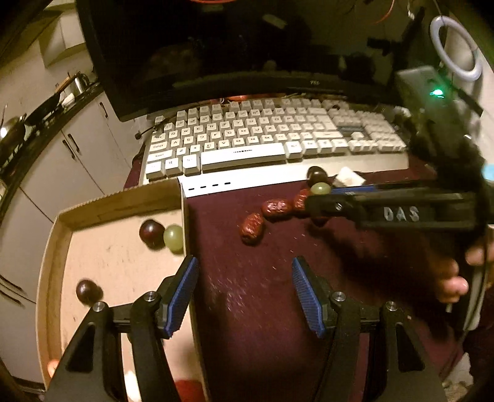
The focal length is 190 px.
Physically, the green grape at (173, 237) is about 2.8 cm in length.
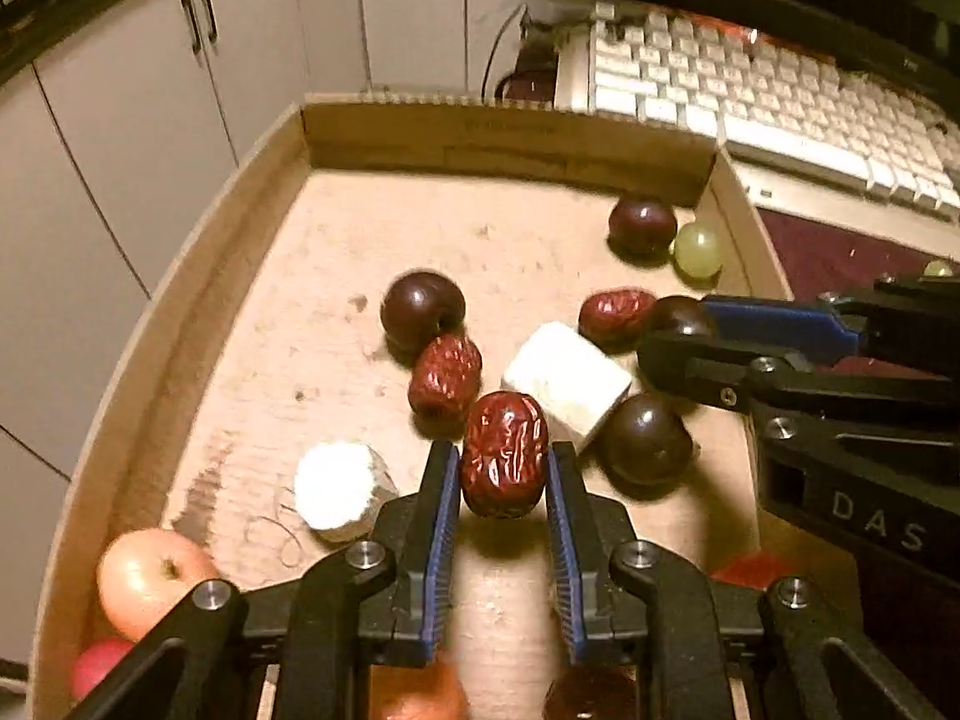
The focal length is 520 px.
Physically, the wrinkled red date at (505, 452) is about 3.0 cm in length.
